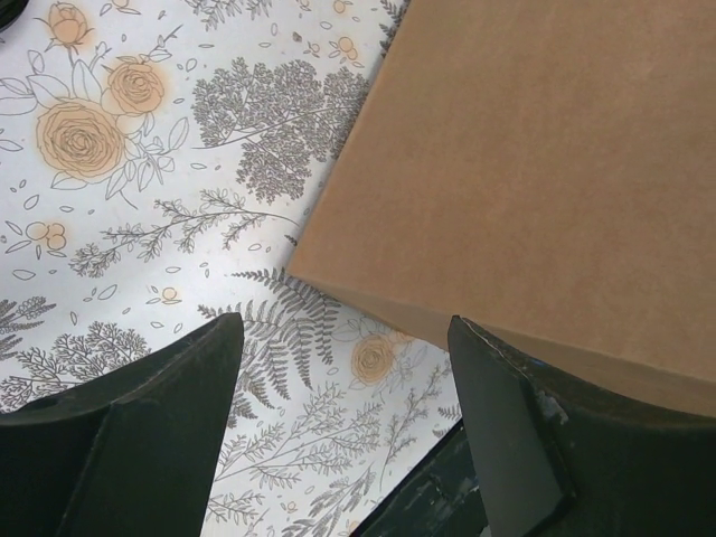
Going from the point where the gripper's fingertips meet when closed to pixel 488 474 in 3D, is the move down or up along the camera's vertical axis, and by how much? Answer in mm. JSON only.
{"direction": "down", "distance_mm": 32}

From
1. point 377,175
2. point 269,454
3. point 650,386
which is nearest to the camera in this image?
point 650,386

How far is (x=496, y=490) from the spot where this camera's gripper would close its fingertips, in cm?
6.8

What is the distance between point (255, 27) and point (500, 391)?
26.0cm

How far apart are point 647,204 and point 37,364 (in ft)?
0.915

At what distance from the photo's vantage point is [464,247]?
0.184 metres

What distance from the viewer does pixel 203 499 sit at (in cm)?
11.2

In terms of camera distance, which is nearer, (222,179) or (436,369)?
(222,179)

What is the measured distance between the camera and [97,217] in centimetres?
23.3

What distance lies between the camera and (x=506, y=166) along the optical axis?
0.605 feet

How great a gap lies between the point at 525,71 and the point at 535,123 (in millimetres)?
34

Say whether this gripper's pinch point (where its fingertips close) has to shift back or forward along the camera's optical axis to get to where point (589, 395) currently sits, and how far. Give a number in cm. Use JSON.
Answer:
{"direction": "back", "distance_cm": 6.8}

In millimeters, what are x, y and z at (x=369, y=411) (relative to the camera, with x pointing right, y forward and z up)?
(16, 345, -109)

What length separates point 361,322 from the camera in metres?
0.333

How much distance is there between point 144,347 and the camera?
25.2 cm

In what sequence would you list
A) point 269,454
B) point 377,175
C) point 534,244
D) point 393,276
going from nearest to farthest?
point 534,244
point 393,276
point 377,175
point 269,454

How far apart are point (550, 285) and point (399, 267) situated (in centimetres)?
7.5

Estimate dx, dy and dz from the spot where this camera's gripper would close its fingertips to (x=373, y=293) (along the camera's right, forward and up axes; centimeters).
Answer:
(1.3, 6.7, 0.8)

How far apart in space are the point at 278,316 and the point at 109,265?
4.18 inches

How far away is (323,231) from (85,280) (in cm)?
13.5

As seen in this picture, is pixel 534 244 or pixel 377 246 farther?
pixel 377 246

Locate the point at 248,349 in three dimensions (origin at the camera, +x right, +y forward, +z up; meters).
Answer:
(-0.065, 0.287, -0.050)

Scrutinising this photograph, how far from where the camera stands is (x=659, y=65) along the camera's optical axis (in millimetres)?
155

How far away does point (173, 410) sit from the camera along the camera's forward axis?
93 mm

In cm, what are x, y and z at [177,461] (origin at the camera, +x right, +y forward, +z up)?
(-3.8, 9.6, -4.1)

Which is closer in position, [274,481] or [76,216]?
[76,216]

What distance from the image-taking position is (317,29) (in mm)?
288
